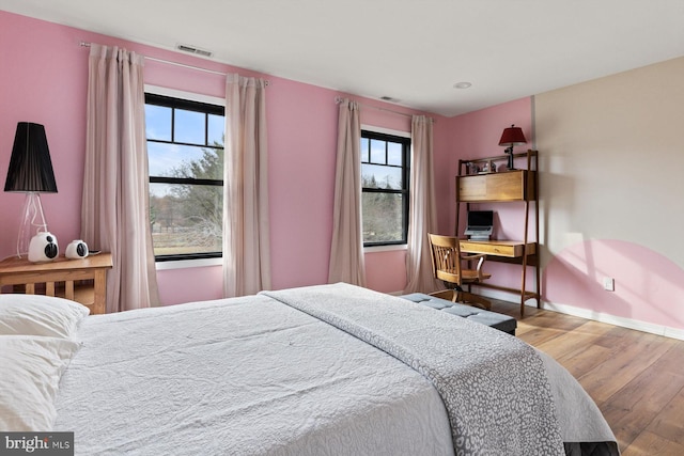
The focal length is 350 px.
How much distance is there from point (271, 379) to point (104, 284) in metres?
1.65

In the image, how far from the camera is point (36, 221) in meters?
2.48

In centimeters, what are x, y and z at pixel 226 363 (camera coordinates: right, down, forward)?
(-38, 45, 117)

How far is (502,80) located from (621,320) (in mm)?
2656

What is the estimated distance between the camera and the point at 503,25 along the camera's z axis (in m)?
2.56

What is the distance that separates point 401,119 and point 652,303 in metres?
3.22

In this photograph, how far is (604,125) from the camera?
139 inches

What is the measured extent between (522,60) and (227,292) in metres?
3.34

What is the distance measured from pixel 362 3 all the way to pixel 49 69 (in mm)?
2254

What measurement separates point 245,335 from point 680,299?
374 cm

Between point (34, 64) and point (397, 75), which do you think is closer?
point (34, 64)

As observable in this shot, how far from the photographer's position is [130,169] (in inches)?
106

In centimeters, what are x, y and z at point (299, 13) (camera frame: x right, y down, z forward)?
(-29, -147, 242)

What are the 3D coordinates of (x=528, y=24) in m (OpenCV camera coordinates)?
(1.34, -1.46, 2.54)

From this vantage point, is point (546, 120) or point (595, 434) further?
point (546, 120)

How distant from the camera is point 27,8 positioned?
237 cm

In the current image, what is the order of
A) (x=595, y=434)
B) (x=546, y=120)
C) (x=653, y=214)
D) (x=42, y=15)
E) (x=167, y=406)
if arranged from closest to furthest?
(x=167, y=406), (x=595, y=434), (x=42, y=15), (x=653, y=214), (x=546, y=120)

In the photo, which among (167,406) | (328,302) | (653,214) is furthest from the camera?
(653,214)

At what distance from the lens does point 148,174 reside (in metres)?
2.83

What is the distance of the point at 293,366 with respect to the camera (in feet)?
3.76

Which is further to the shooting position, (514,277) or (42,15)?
(514,277)

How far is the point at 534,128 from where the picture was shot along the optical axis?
4070 mm

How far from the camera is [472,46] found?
2.88 metres
